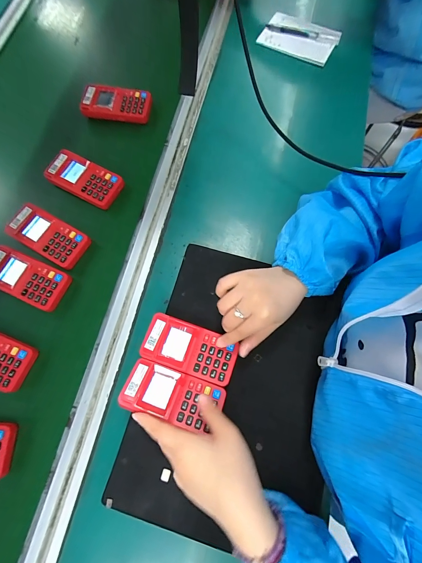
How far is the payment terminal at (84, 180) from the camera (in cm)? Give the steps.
Edge pixels: (50, 163), (117, 196)
Real size ≈ 12.6 cm
Apparent size = √((117 - 50)² + (196 - 163)²) = 75 px
Focal length ≈ 280 px
Distance from the camera = focal length · real size / apparent size = 280 · 12.6 / 75 = 47.0 cm
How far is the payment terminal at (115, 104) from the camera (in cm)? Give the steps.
Edge pixels: (80, 100), (151, 108)
Real size ≈ 13.1 cm
Apparent size = √((151 - 80)² + (108 - 100)²) = 71 px
Distance from the camera = focal length · real size / apparent size = 280 · 13.1 / 71 = 51.7 cm
